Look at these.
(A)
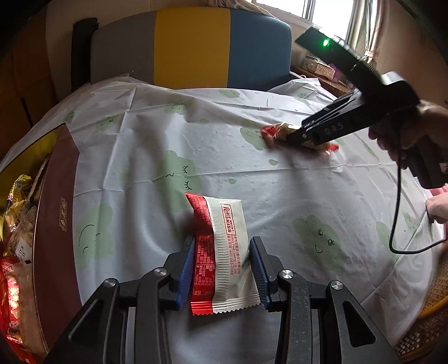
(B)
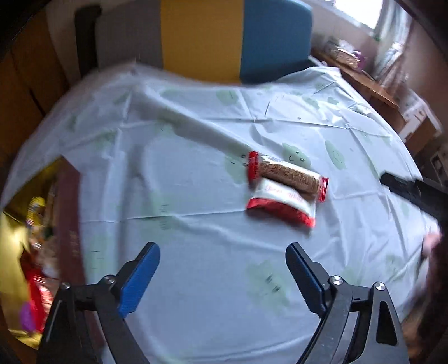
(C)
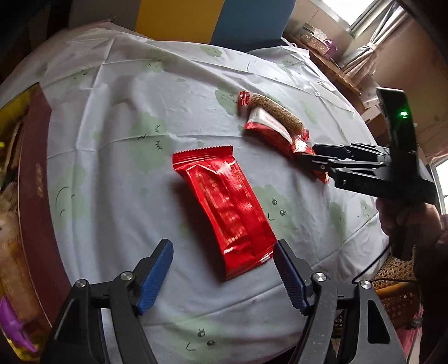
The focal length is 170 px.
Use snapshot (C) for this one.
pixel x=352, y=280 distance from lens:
18.4 cm
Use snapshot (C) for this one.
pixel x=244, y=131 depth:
20.3 cm
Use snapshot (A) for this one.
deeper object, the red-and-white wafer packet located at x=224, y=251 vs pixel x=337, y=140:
Pixel x=337, y=140
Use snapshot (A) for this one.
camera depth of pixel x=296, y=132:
19.2 cm
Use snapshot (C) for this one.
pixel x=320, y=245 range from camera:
18.2 cm
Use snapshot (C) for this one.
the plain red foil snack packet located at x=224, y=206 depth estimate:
14.0 cm
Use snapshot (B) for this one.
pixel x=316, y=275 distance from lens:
7.0 cm
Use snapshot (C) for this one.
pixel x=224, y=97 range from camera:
21.7 cm
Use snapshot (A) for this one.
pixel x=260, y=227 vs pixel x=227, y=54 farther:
Pixel x=227, y=54
